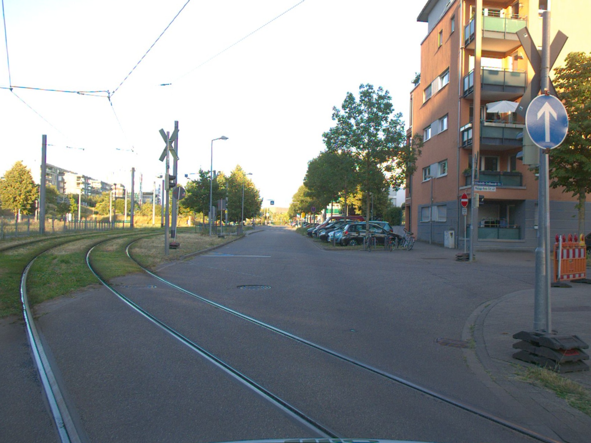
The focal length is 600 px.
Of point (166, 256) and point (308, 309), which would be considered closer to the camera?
point (308, 309)

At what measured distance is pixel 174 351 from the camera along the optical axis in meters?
6.87

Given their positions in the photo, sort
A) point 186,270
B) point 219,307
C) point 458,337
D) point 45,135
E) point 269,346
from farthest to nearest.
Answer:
point 45,135
point 186,270
point 219,307
point 458,337
point 269,346

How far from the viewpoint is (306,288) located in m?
13.4

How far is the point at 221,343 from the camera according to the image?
24.1 feet

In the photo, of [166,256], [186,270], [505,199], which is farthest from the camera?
[505,199]

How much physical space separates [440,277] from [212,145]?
30.7 meters

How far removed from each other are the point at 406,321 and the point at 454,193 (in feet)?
91.6

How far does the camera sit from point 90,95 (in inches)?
848

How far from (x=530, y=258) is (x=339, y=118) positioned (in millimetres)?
12892

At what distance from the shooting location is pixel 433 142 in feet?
137

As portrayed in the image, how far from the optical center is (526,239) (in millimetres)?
33125

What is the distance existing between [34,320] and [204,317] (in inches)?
99.0

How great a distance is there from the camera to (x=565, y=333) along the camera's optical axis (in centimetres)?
858

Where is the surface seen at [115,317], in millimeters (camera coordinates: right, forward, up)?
(-2727, 9052, -1382)

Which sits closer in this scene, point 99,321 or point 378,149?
point 99,321

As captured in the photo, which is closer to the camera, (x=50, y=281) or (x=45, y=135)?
(x=50, y=281)

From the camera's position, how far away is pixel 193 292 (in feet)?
40.8

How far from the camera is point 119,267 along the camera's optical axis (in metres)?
16.5

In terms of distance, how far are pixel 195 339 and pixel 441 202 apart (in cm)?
3353

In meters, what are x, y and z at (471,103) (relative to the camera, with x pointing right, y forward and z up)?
(10.45, 35.28, 6.66)

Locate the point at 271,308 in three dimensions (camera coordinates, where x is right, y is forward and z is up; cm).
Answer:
(-42, 1031, -144)

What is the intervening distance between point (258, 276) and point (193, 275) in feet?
5.60
